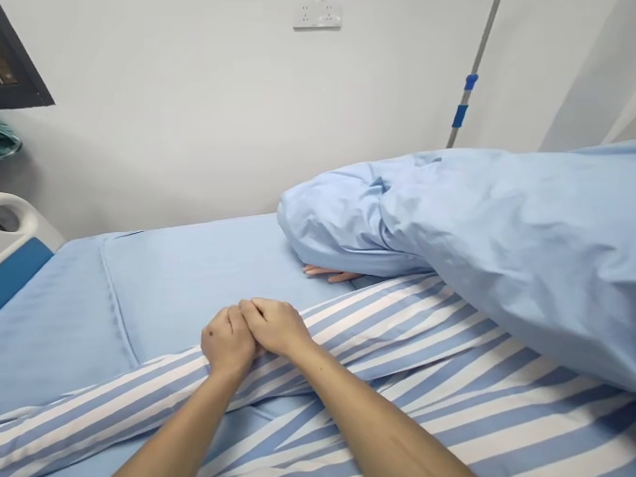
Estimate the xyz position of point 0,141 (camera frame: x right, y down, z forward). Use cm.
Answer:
(-110.8, -45.1, 84.1)

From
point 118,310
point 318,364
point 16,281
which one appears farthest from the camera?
point 16,281

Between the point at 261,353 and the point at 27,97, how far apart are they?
1.373m

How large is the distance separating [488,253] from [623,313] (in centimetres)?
10.5

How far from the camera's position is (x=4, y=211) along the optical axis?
1.021 metres

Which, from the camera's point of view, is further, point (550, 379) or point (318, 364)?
point (550, 379)

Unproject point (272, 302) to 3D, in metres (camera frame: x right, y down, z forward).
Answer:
(-0.063, 0.110, 0.378)

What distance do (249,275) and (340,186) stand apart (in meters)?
0.334

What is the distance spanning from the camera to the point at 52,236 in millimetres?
799

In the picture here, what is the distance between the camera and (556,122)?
45.58 inches

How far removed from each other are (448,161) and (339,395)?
43.0 cm

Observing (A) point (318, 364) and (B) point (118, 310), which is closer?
(A) point (318, 364)

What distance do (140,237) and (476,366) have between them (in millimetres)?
861

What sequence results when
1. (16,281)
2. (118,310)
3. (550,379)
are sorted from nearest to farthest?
(550,379), (118,310), (16,281)

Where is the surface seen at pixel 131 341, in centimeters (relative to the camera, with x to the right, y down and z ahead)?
(-33.4, 24.3, 47.9)

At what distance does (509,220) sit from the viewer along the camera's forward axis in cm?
32.3

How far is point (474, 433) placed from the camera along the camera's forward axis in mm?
300

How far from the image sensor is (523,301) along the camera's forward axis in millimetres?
302

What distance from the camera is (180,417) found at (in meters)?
0.257

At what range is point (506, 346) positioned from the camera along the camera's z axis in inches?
15.28

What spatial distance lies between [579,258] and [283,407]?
0.401m

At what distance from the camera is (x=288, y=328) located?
1.135 ft
